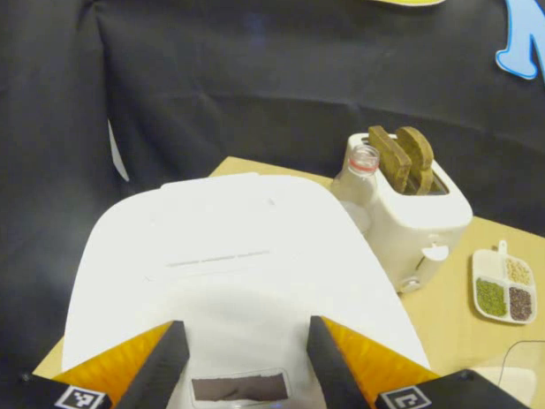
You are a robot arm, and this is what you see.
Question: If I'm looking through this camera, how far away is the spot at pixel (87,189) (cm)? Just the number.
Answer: 66

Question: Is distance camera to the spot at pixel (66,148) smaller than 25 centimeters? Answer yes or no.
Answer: no

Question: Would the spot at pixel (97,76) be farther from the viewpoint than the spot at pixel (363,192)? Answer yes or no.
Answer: yes

